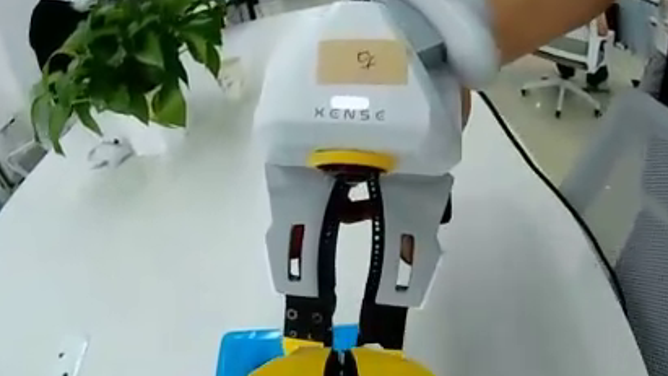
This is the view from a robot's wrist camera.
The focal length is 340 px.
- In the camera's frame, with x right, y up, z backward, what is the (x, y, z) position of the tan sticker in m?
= (0.002, 0.038, -0.094)
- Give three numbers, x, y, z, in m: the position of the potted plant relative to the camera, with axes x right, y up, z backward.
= (-0.322, 0.188, -0.420)
